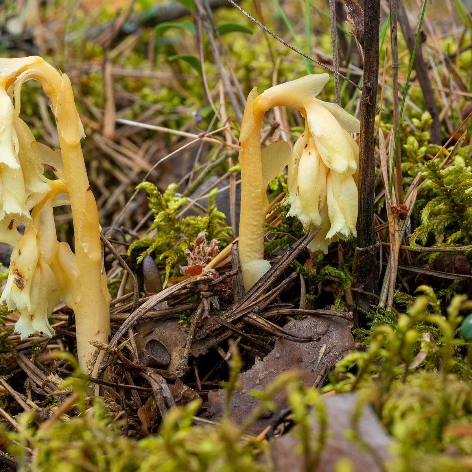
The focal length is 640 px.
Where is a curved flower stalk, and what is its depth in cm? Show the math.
Pixel: (305, 175)
Edge pixels: (248, 288), (316, 75)
Size in the image = √((316 - 248)² + (288 - 75)²) = 224 px
Real size ≈ 5.9 cm
Distance from the camera = focal length × real size / size in the image = 640 × 5.9 / 224 = 16.9 cm
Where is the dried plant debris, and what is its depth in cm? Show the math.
Pixel: (286, 362)
Edge pixels: (212, 418), (349, 322)
Size in the image = √((349 - 212)² + (418 - 322)²) = 167 px
Real size ≈ 4.3 cm
Distance from the camera = focal length × real size / size in the image = 640 × 4.3 / 167 = 16.5 cm
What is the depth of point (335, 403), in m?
0.127
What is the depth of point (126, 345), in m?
0.176
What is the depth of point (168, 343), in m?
0.179
